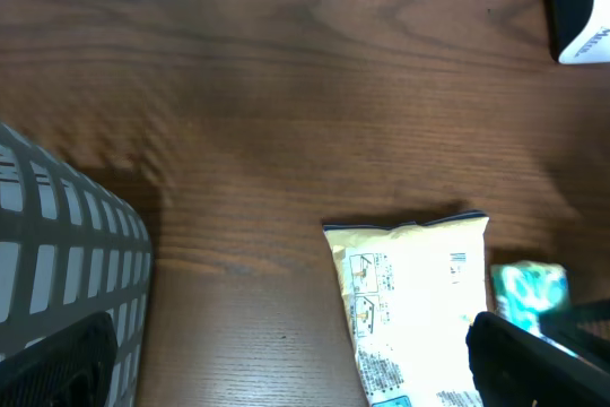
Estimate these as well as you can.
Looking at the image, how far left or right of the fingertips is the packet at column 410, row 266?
0.096 metres right or so.
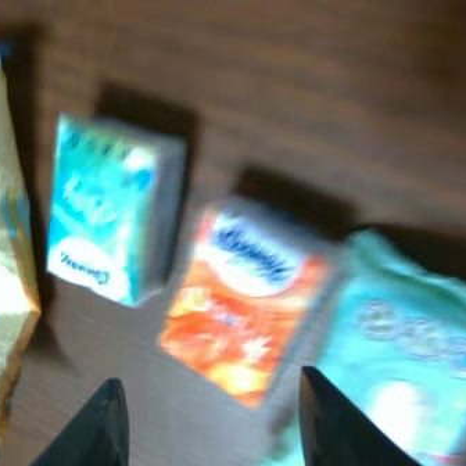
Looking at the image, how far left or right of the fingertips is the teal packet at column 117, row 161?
0.034 metres left or so.
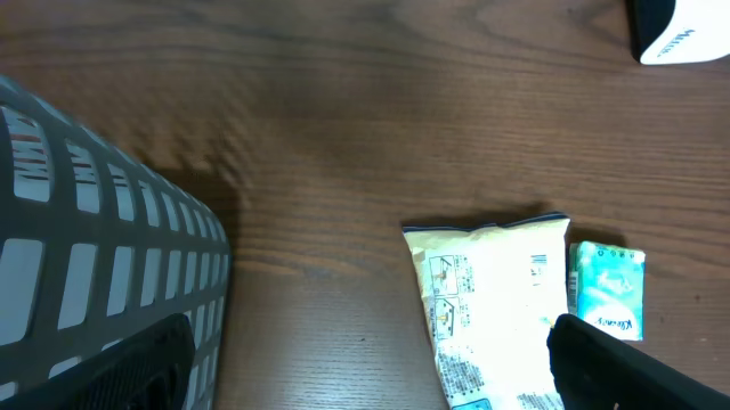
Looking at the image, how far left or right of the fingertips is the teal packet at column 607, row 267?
0.194 metres right or so.
